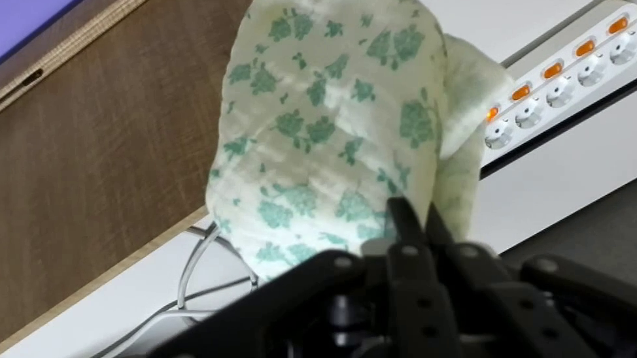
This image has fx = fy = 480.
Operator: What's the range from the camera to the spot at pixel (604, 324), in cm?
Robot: Roughly 10.6 cm.
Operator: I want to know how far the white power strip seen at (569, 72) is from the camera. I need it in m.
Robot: Roughly 0.548 m.
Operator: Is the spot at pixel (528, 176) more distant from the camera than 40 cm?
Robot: Yes.
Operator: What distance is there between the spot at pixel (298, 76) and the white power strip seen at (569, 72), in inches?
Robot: Roughly 18.8 in.
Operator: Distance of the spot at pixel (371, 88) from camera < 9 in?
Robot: Yes.
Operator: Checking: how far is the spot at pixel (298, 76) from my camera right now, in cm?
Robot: Roughly 18.4 cm.
